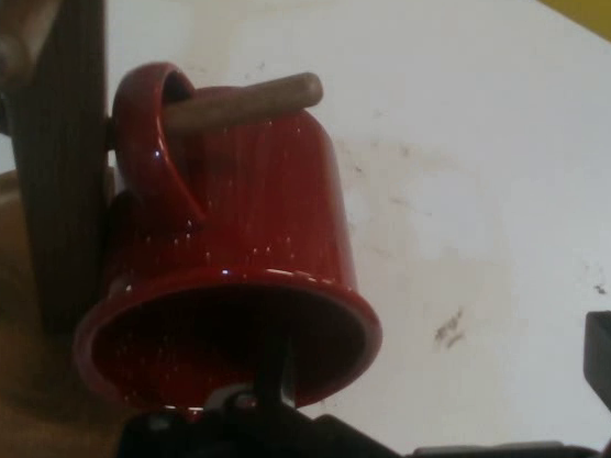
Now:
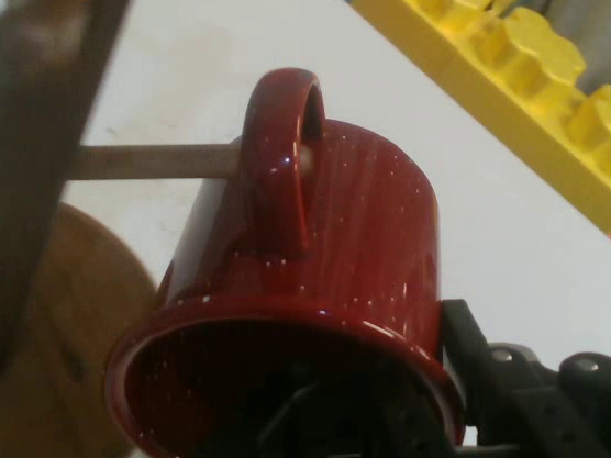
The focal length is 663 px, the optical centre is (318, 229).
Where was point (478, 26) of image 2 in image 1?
out of view
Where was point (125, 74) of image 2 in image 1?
[148, 26]
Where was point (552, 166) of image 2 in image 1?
out of view
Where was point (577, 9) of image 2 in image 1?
out of view
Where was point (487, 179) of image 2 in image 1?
[538, 51]
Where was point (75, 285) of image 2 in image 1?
hidden
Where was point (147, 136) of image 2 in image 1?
hidden
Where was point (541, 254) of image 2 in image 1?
[607, 118]
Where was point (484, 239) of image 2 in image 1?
[542, 115]
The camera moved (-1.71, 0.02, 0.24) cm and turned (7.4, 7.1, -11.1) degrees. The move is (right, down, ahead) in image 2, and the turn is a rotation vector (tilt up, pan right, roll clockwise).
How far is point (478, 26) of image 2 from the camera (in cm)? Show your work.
In image 1: out of view, so can't triangulate
Depth by eye ≈ 89.3 cm
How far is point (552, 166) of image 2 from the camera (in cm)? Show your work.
In image 1: out of view, so can't triangulate
Depth by eye ≈ 83.9 cm
